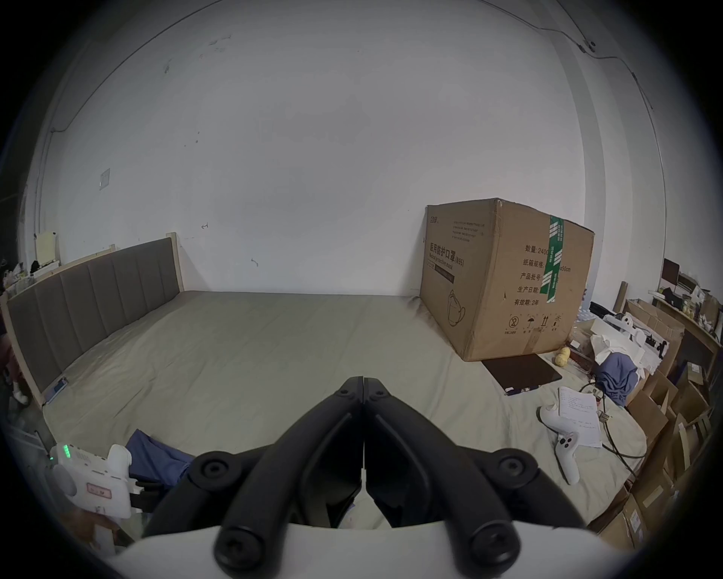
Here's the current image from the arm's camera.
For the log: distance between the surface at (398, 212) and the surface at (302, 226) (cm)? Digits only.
49.7
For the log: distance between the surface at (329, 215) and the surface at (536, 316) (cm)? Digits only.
100.5
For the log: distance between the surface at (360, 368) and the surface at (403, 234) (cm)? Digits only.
75.6
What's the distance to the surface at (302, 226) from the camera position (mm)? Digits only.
1051
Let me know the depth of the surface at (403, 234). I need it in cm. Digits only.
108.5
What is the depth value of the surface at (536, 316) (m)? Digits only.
0.561
